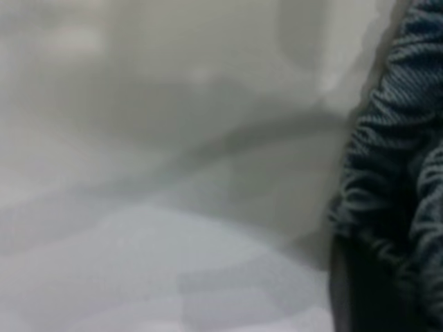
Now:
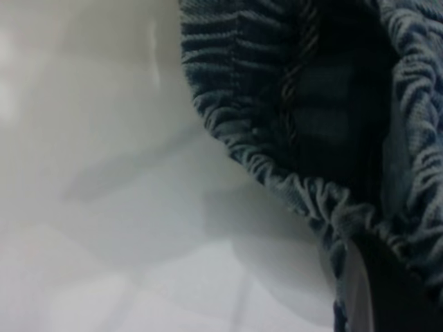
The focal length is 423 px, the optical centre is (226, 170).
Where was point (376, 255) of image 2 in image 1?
on the gripper
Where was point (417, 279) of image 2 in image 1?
on the gripper
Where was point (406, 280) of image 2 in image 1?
on the gripper
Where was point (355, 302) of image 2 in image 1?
on the gripper
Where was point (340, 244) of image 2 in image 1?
on the gripper
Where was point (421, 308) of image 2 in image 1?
on the gripper
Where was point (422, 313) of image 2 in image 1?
on the gripper
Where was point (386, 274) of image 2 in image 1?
on the gripper
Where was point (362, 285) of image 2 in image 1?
on the gripper
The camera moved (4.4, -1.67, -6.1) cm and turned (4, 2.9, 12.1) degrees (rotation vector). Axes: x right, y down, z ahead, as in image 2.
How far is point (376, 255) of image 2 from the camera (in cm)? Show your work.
Same point in image 1: it moves with the camera, so can't triangulate
Depth ≈ 11.3 cm
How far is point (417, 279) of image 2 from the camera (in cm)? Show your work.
Same point in image 1: it moves with the camera, so can't triangulate
Depth ≈ 10.2 cm
